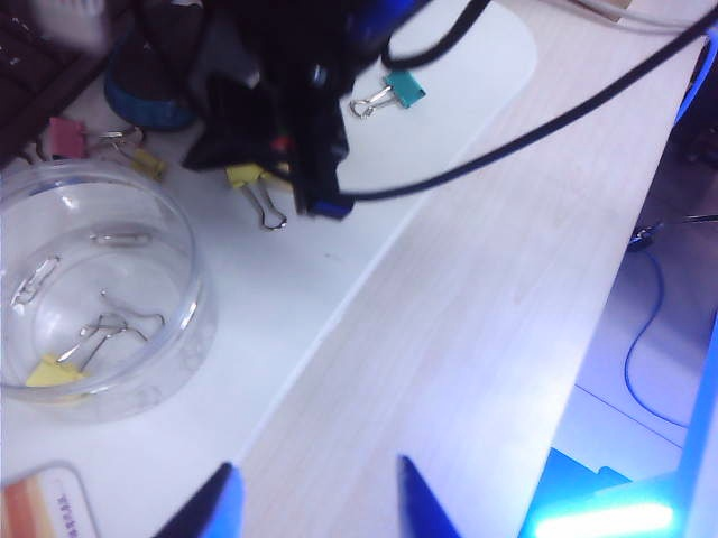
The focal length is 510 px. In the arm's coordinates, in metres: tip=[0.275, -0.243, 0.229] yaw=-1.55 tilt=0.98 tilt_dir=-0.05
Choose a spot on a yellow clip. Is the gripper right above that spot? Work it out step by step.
Yellow clip: pixel (51, 372)
Going straight down, the gripper lands at: (310, 512)
Offset right in the picture: about -0.121 m
Offset up in the picture: about 0.052 m
Picture right, in the arm's axes = (cos(yaw), sin(yaw)) = (cos(-1.55), sin(-1.55)) = (0.021, -1.000)
Picture up, in the arm's axes = (-sin(yaw), cos(yaw)) = (1.000, 0.021)
Move = offset right * picture right + offset up * picture up = -0.121 * (0.021, -1.000) + 0.052 * (1.000, 0.021) = (0.049, 0.122) m
Target = tip + move = (0.275, -0.243) + (0.049, 0.122) = (0.324, -0.121) m
Length of the move = sqrt(0.049^2 + 0.122^2) = 0.131 m
Lined up (within 0.02 m)? 0.131 >= 0.02, so no
